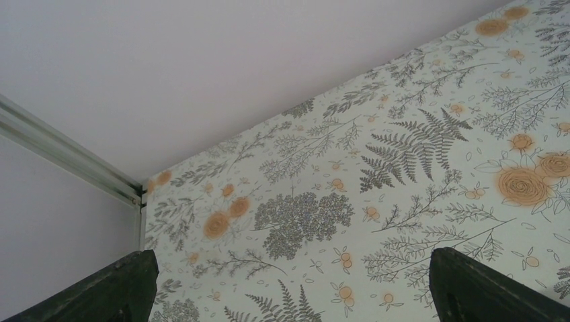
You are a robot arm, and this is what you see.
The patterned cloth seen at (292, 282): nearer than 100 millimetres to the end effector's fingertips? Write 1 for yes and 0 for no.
0
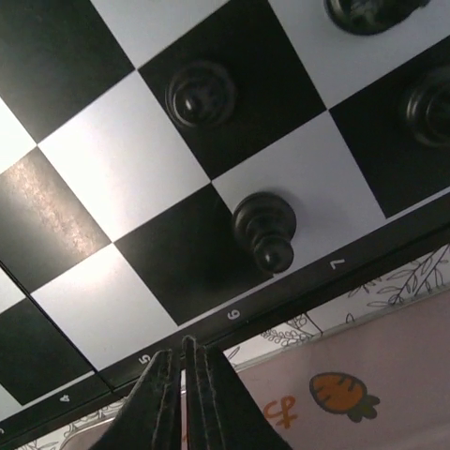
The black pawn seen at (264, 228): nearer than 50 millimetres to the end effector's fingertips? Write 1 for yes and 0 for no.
1
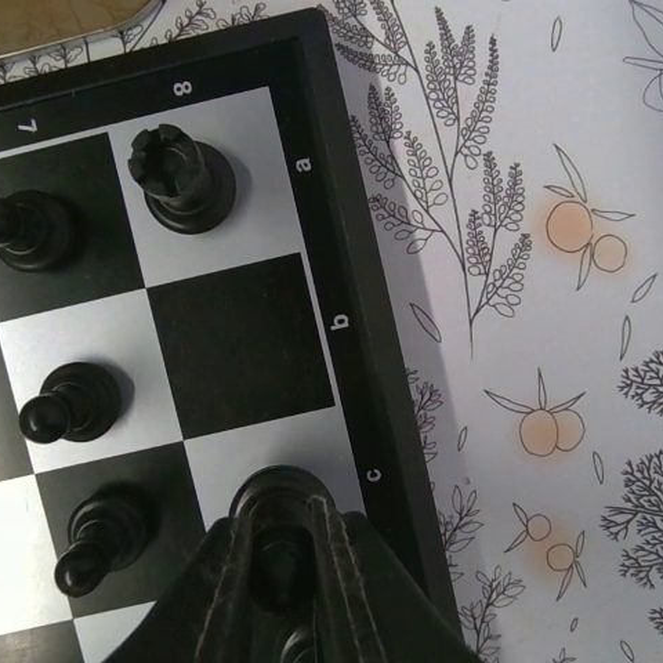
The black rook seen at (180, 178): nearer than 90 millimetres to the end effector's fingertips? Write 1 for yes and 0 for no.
1
